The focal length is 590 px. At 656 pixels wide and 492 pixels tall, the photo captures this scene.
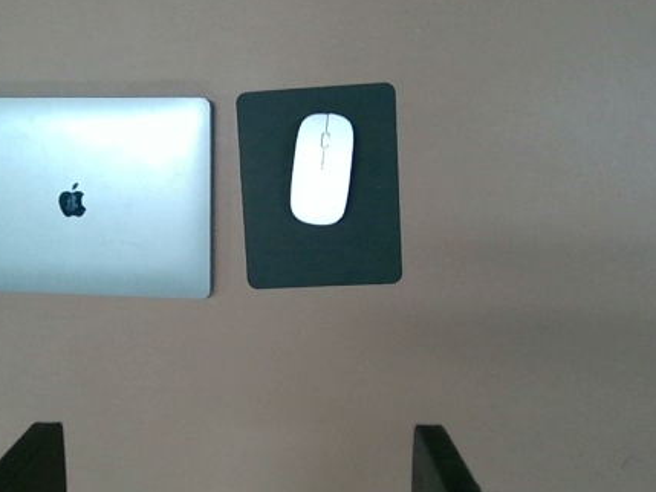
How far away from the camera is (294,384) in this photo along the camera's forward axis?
0.652 meters

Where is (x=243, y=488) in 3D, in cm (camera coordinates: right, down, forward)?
(-9.6, 27.4, 66.8)

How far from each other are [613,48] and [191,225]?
0.461m

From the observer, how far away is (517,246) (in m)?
0.633

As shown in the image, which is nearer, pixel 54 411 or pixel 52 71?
pixel 52 71

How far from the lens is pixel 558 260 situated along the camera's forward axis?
25.00 inches

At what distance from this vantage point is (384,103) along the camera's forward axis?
61.0cm

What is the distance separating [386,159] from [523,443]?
341mm

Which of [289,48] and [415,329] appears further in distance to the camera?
[415,329]

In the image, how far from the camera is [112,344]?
64.3 centimetres

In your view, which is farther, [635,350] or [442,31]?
[635,350]

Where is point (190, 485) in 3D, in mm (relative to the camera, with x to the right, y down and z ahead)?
(-157, 272, 668)

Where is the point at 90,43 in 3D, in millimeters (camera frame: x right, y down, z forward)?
(-249, -213, 598)

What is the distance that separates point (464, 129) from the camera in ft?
2.018

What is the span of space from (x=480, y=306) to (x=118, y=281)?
1.274ft

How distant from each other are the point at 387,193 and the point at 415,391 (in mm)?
217

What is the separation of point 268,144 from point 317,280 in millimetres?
153

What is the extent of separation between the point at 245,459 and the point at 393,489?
0.168 meters

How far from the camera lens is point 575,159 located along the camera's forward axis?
62.1cm

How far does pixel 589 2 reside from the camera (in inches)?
23.57

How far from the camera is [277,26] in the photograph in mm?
598
